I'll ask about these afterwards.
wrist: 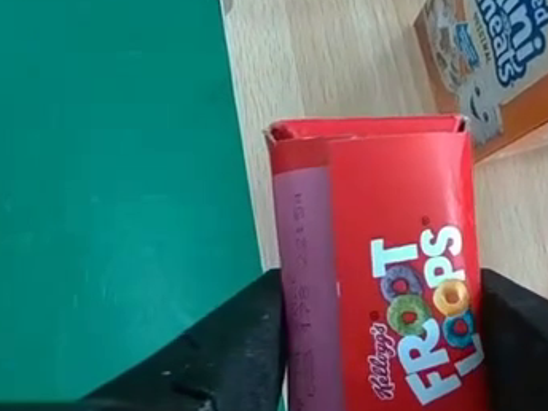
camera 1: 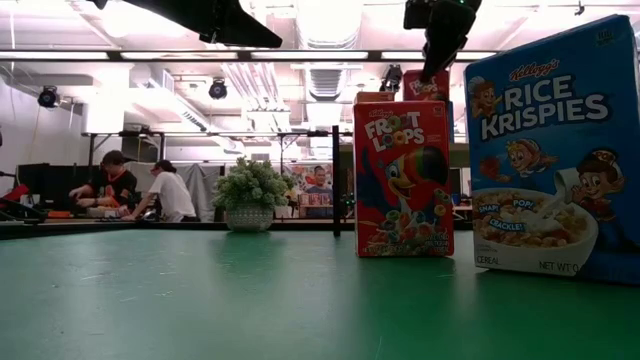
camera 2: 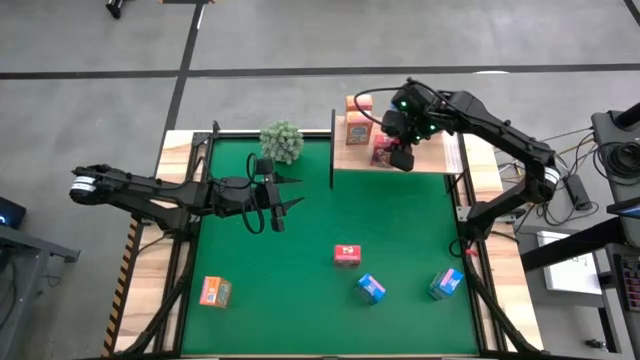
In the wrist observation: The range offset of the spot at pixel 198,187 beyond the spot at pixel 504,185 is 15.0 cm.
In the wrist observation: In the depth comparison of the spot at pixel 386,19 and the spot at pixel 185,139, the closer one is the spot at pixel 386,19.
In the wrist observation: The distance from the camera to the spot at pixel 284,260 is 9.4 cm.
